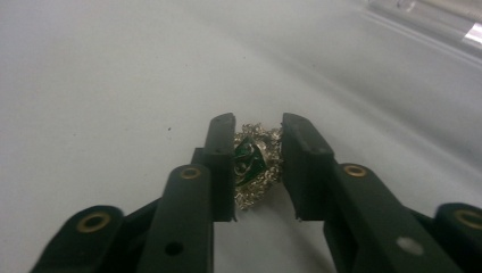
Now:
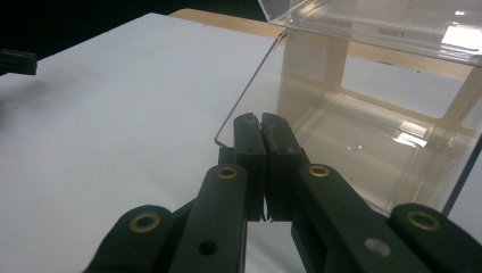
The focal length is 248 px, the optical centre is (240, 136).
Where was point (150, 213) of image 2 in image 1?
on the gripper
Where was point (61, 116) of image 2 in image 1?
out of view
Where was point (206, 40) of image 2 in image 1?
out of view
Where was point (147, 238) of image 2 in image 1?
on the gripper
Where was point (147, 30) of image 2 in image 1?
out of view
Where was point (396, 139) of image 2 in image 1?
out of view
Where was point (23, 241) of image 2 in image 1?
[43, 85]
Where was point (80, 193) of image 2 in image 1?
[107, 36]
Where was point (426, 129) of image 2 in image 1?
out of view
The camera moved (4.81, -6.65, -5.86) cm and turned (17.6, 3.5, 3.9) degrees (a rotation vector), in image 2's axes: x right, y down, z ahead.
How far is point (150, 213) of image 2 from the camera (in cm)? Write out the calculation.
Same point in image 1: it moves with the camera, so can't triangulate
Estimated depth ~ 6.0 cm
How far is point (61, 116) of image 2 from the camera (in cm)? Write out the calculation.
Same point in image 1: out of view, so can't triangulate
Estimated depth ~ 34.2 cm
